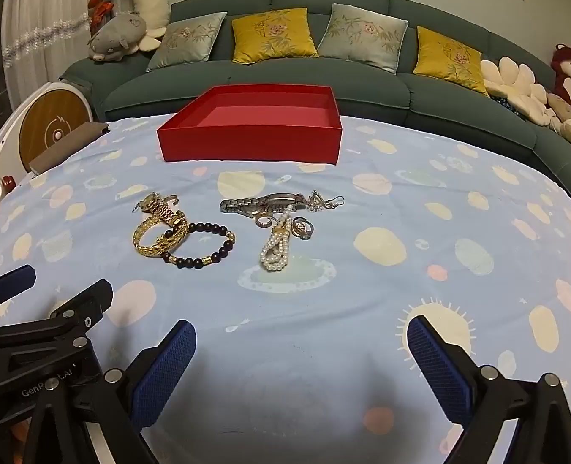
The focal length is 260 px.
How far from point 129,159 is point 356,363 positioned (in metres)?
0.41

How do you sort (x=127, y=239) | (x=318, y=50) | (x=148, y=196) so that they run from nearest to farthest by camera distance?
1. (x=127, y=239)
2. (x=148, y=196)
3. (x=318, y=50)

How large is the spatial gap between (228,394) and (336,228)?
0.547 ft

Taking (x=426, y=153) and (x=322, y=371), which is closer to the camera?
(x=322, y=371)

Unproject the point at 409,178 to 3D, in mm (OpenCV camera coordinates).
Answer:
(158, -70, 303)

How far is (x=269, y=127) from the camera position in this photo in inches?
11.48

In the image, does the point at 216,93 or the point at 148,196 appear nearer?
the point at 148,196

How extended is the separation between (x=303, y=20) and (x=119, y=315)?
5.036 ft

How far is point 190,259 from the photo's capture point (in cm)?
20.3

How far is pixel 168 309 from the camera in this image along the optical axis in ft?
0.57

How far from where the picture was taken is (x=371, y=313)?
0.564ft

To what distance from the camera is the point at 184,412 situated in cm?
12.1

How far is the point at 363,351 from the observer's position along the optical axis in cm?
15.2

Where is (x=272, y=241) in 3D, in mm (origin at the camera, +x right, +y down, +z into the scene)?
(-11, 8, 212)

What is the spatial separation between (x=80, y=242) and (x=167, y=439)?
22.8 cm

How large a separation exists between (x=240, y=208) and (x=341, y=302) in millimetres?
134

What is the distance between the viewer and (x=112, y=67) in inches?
37.75

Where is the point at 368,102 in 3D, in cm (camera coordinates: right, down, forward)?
(30.1, -48.7, 84.8)

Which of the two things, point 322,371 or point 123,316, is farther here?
point 123,316

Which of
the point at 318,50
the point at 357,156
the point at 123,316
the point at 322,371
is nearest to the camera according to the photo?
the point at 322,371

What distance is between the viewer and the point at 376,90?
83.3 centimetres

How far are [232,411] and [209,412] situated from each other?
0.01 m

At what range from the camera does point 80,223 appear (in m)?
0.25
